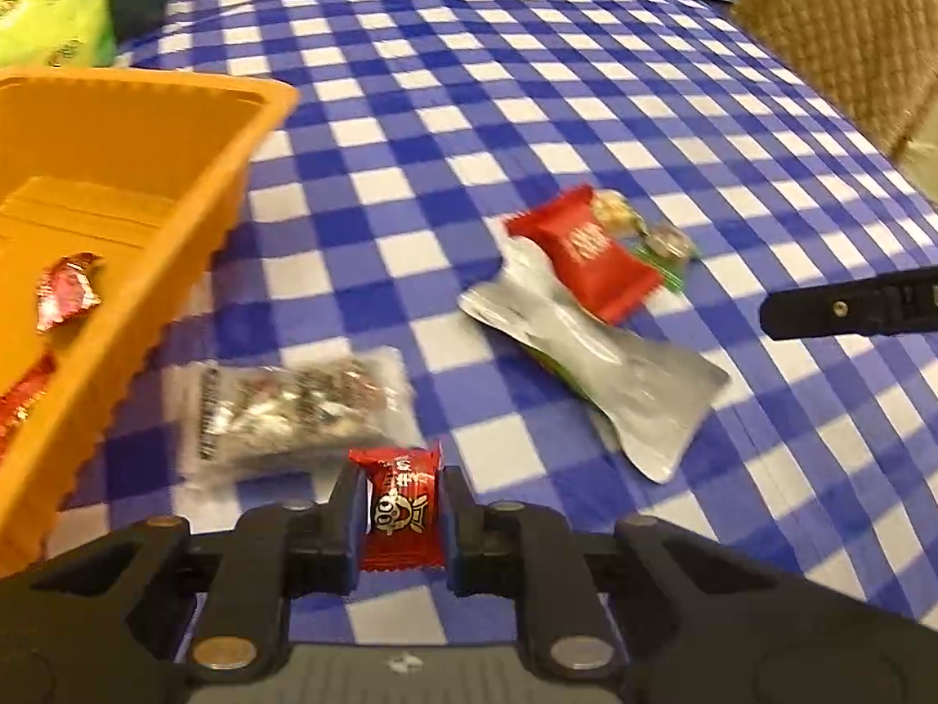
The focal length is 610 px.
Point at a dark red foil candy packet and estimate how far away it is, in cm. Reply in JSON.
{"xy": [613, 283], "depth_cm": 26.1}
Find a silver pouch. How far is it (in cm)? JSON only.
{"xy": [658, 390], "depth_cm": 22.6}
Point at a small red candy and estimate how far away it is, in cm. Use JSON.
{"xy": [68, 294], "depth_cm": 24.5}
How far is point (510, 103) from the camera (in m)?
0.381
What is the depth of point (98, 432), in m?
0.214
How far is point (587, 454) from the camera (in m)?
0.226
